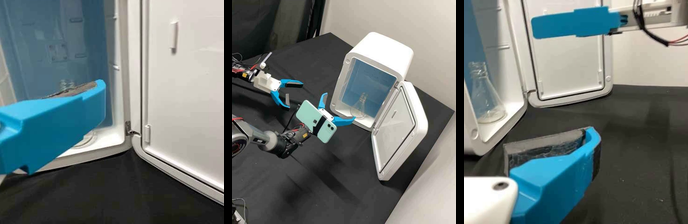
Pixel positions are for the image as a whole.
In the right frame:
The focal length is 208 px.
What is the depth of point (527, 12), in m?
0.524
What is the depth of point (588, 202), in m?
0.287
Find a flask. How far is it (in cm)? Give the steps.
Position in the image: (486, 96)
Endpoints: (474, 61), (493, 121)
Apparent size = √((493 - 474)² + (121 - 61)²) = 63 px
Physical size ≈ 14.5 cm
Distance = focal length × physical size / apparent size = 208 × 14.5 / 63 = 47.9 cm
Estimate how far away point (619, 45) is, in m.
0.690
